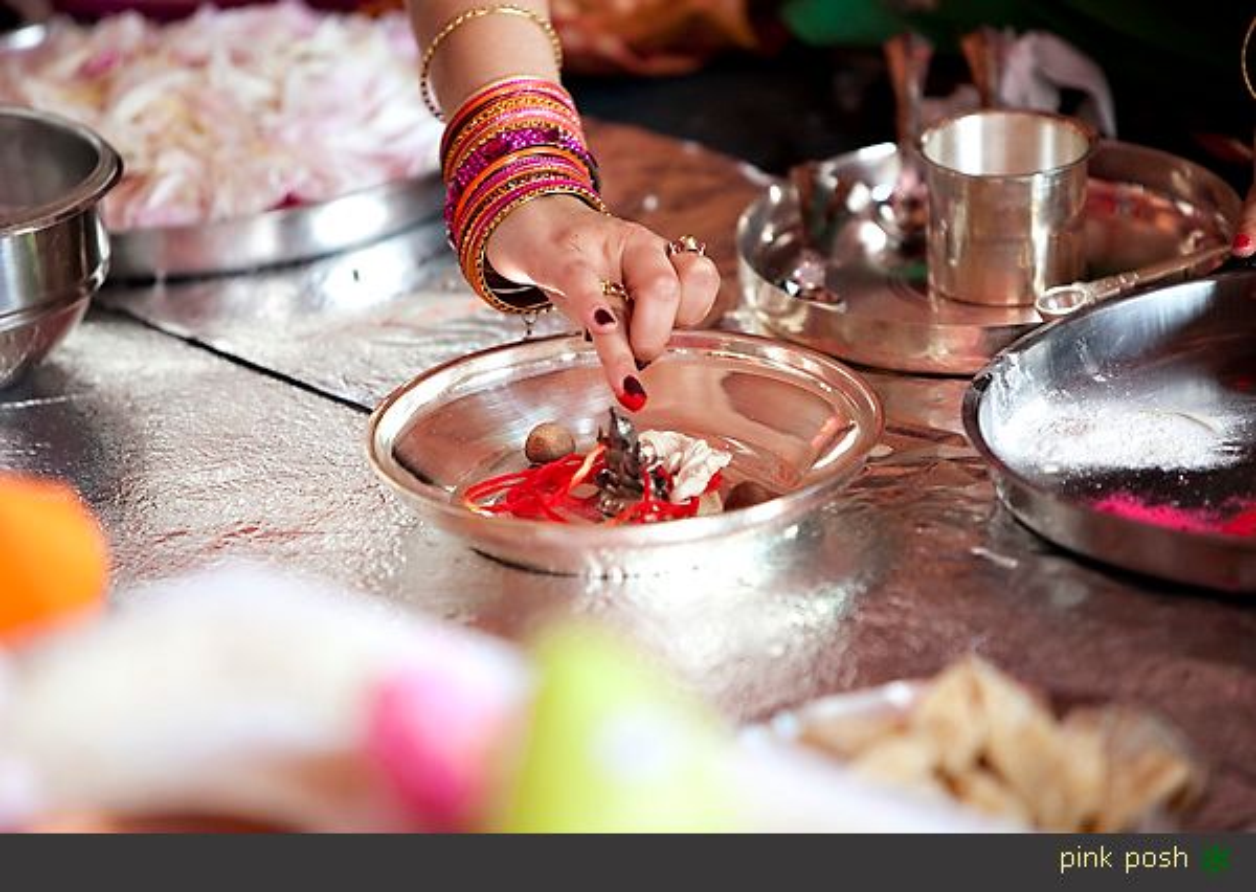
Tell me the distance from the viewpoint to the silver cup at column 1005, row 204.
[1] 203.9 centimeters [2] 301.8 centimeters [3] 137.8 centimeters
3

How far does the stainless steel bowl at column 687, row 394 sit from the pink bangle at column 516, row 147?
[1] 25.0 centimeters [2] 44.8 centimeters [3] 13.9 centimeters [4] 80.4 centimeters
3

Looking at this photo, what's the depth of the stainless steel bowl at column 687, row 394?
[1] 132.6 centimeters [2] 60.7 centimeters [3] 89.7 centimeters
1

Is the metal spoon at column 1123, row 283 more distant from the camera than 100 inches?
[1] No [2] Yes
1

